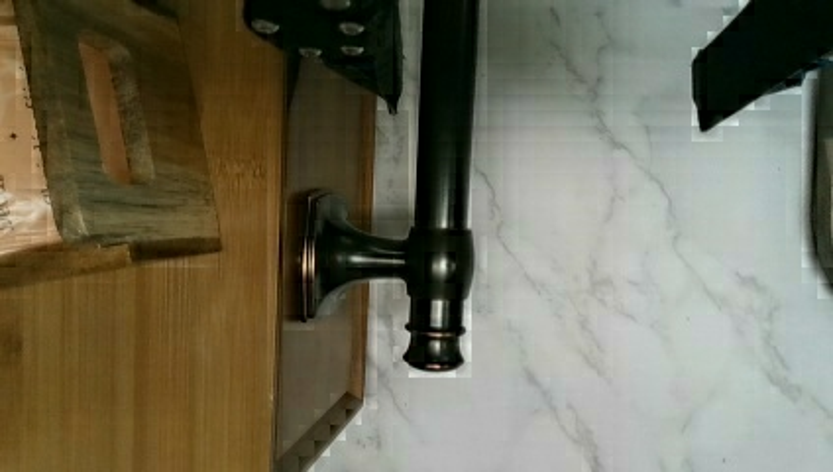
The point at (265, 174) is 5.0 in above the counter.
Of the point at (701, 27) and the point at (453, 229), the point at (701, 27) is lower.
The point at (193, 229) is 5.7 in above the counter.
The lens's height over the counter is 12.4 in.
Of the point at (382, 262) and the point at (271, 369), the point at (382, 262) is lower.
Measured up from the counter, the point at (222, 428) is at 4.9 in.
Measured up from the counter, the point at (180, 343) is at 5.0 in.
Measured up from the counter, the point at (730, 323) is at 0.0 in.
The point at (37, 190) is 6.5 in above the counter.
